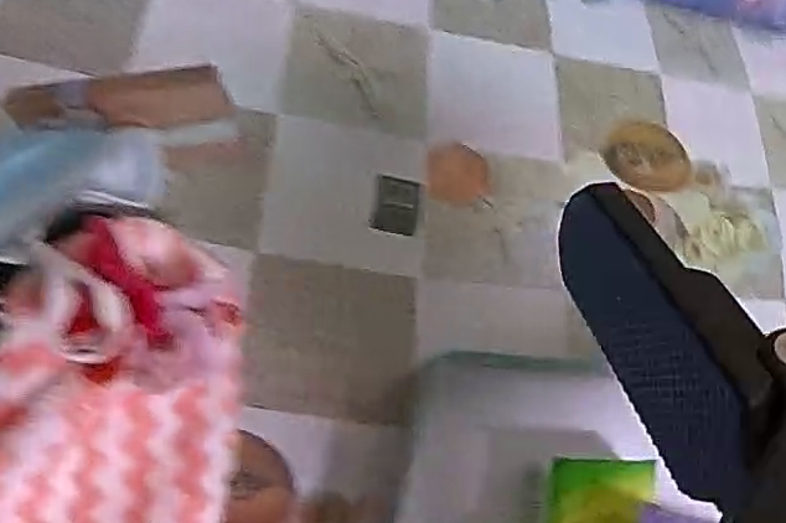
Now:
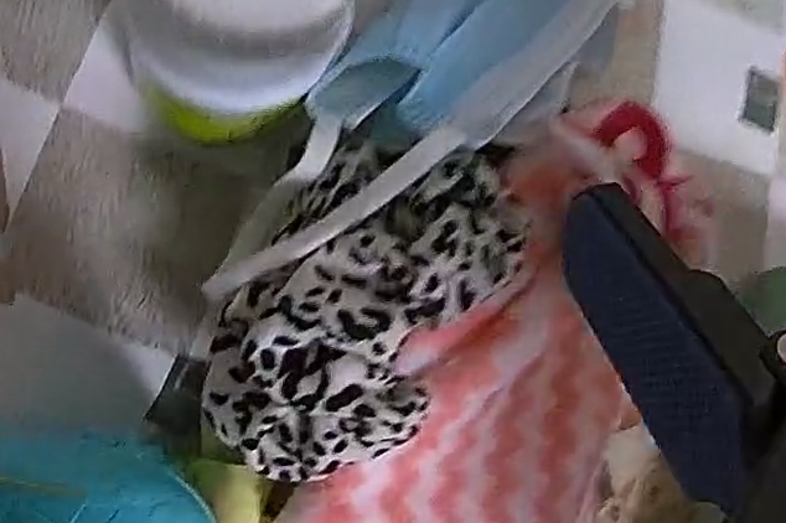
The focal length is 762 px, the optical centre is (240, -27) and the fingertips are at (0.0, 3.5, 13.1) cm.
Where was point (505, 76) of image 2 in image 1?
[10, 207]
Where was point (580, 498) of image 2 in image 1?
out of view
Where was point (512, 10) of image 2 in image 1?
[47, 154]
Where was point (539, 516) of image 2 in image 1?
out of view
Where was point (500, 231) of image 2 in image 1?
out of view
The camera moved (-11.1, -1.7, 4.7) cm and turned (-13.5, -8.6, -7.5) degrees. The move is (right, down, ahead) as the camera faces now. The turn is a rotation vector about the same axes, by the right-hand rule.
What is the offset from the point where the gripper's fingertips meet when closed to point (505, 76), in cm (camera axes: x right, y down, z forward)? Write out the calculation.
Same point in image 1: (10, 207)
Lens distortion: too large to triangulate
Estimated depth ≈ 19.1 cm
Right of the camera ≈ 7.0 cm
Down from the camera ≈ 2.7 cm
Offset = (right, down, depth) - fingertips = (7.0, 2.7, 19.1) - (0.0, 3.5, 13.1) = (7.0, -0.8, 6.0) cm
Between the fingers? no
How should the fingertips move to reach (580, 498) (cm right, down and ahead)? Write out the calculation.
Same point in image 1: out of view, so can't triangulate
Estimated depth ≈ 17.2 cm
Right of the camera ≈ 10.2 cm
Down from the camera ≈ 15.8 cm
Offset = (right, down, depth) - fingertips = (10.2, 15.8, 17.2) - (0.0, 3.5, 13.1) = (10.2, 12.3, 4.1) cm
Between the fingers? no
